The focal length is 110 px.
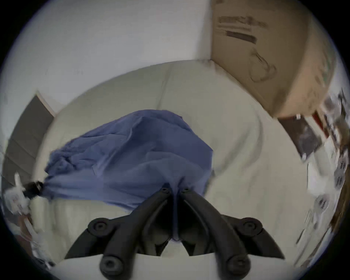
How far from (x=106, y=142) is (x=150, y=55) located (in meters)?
0.615

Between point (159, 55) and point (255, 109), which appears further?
point (159, 55)

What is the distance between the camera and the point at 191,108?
0.274 meters

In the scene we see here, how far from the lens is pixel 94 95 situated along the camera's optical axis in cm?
44.2

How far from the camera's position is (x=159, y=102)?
1.000 feet

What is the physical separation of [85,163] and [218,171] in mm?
291

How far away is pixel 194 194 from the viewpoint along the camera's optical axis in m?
0.081

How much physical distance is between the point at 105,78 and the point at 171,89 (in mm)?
576

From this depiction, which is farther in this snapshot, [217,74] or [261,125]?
[217,74]

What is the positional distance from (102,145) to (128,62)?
2.004 ft

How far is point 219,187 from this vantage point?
0.162 metres

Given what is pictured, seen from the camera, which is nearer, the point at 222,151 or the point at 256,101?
the point at 222,151

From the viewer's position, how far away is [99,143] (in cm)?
20.4

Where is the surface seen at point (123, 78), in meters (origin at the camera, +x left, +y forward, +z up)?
(0.290, 0.489, 0.353)

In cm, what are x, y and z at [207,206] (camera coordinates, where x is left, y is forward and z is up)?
(-2.4, 6.4, -4.9)

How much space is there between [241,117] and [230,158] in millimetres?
134

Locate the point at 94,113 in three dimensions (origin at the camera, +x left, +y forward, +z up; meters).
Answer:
(0.329, 0.338, 0.110)

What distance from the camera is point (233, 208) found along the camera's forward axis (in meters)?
0.137

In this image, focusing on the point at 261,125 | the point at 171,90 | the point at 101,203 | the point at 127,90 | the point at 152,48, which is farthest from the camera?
the point at 152,48

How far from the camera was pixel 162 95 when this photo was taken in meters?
0.322

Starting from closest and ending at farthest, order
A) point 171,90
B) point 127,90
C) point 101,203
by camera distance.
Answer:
point 101,203 → point 171,90 → point 127,90

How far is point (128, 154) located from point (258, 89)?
44.9 centimetres

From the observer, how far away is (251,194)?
14.2 centimetres
